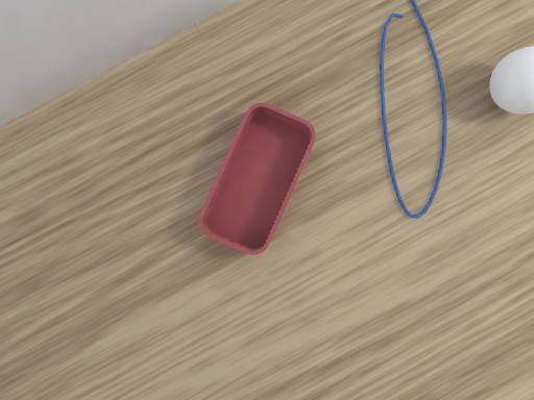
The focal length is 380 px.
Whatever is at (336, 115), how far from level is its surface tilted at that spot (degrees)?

0

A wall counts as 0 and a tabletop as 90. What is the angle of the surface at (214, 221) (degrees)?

90

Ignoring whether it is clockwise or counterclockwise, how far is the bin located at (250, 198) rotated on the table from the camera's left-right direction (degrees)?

66

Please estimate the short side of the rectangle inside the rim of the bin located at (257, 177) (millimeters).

53

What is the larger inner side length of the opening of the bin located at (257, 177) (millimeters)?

109

